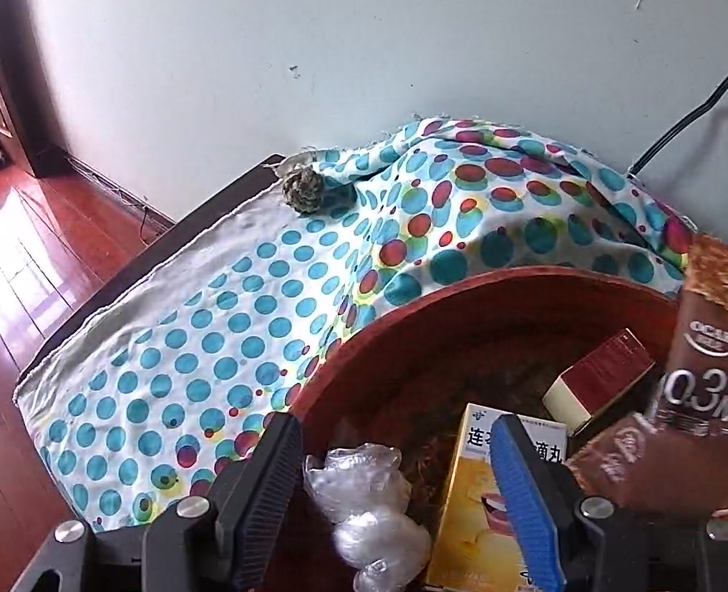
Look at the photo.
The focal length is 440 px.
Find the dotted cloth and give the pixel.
x=230, y=311
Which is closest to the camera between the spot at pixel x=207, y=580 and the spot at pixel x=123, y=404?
It's the spot at pixel x=207, y=580.
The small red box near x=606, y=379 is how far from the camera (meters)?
Close to 0.20 metres.
